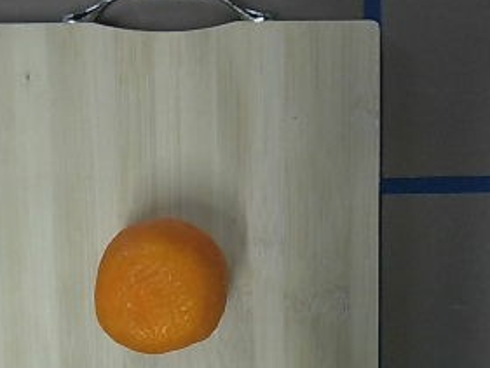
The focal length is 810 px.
Q: Tell me how wide the orange at (163, 267) is.
A: About 6.6 centimetres.
Q: Let me know the depth of the orange at (163, 267).
A: Its depth is about 39.7 centimetres.
